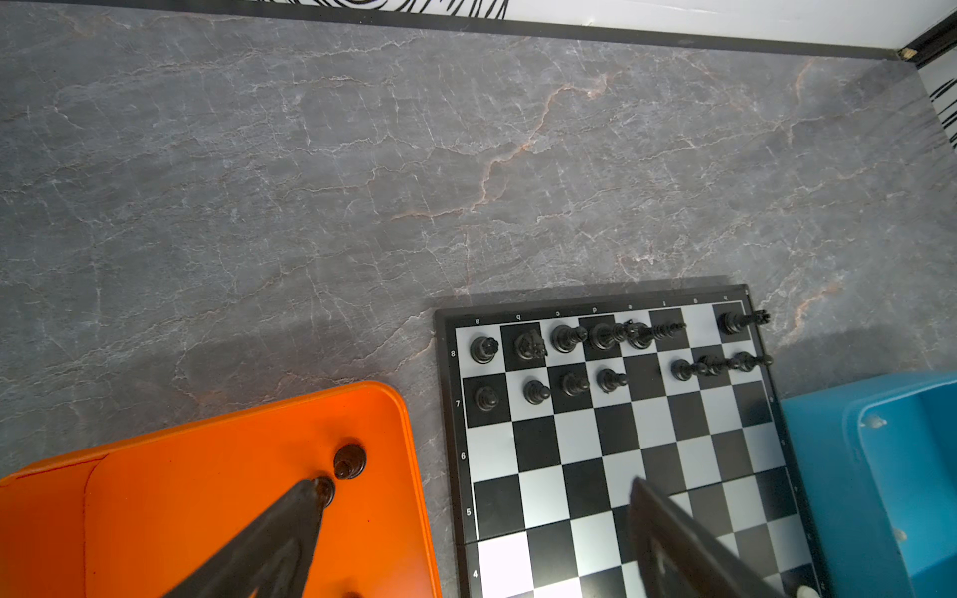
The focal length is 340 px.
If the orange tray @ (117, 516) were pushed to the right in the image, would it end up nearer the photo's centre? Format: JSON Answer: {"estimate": "yes"}
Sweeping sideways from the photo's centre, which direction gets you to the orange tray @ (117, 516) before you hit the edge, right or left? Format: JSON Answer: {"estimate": "left"}
